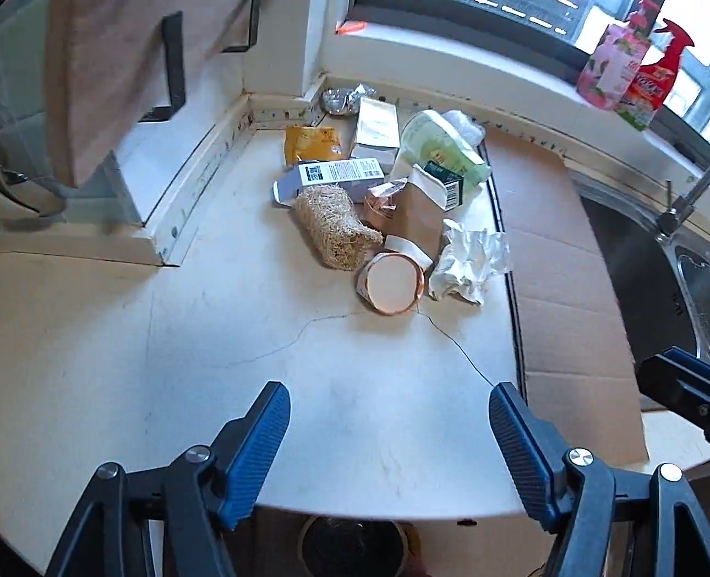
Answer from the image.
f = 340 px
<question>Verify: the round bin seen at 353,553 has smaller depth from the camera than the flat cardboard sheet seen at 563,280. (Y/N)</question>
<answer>N</answer>
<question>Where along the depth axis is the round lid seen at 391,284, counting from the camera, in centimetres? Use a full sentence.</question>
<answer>The distance from the camera to the round lid seen at 391,284 is 27.2 centimetres.</answer>
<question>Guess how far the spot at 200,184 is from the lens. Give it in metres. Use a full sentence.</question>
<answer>The range from the camera to the spot at 200,184 is 0.330 metres.</answer>
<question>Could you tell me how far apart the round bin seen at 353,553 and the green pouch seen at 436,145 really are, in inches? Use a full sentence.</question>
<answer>The actual distance between the round bin seen at 353,553 and the green pouch seen at 436,145 is close to 37.4 inches.</answer>
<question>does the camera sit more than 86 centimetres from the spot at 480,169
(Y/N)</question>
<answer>N</answer>
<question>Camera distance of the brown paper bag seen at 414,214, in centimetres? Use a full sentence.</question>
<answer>Along the camera's viewing axis, the brown paper bag seen at 414,214 is 27.9 centimetres out.</answer>
